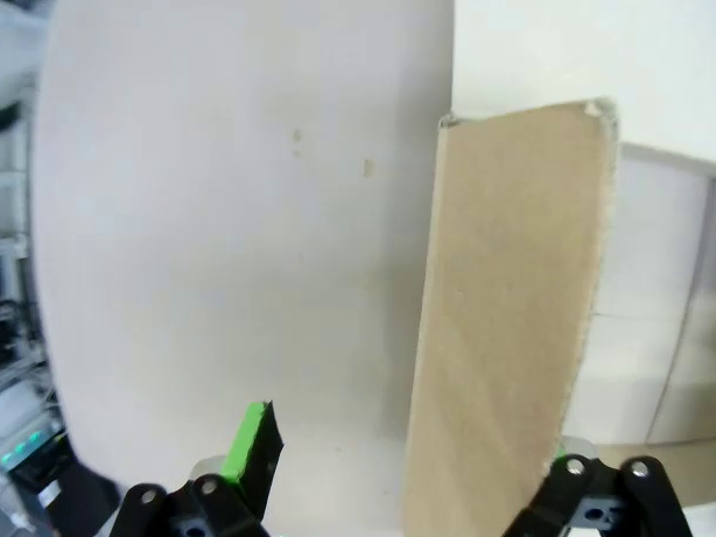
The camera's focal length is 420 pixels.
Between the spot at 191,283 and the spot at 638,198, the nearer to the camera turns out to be the spot at 638,198.
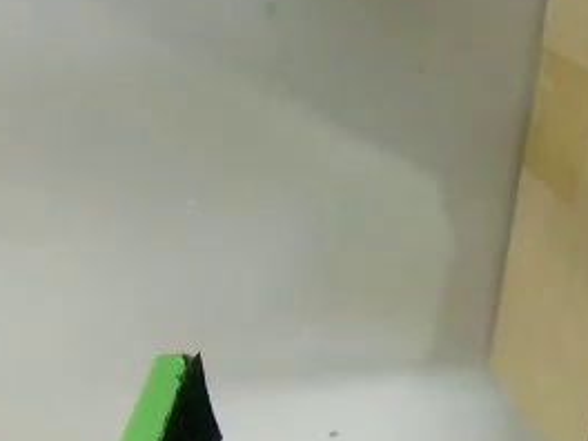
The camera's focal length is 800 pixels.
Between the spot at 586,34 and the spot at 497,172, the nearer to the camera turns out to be the spot at 586,34.
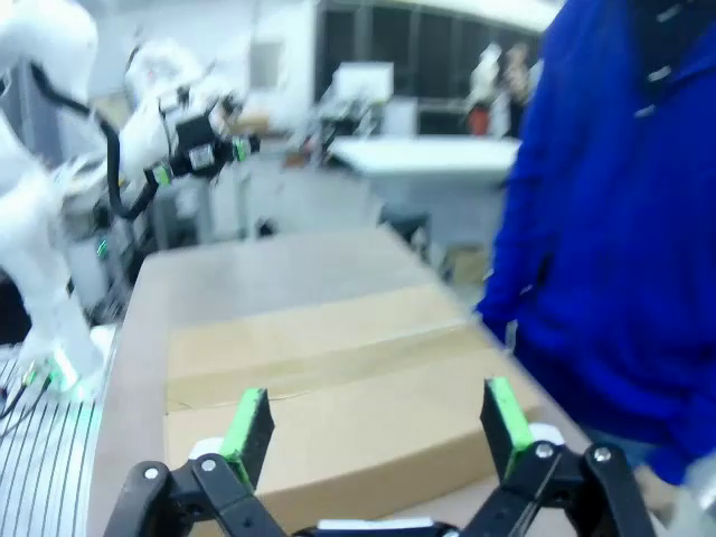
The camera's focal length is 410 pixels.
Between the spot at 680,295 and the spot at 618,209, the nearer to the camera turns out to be the spot at 680,295.
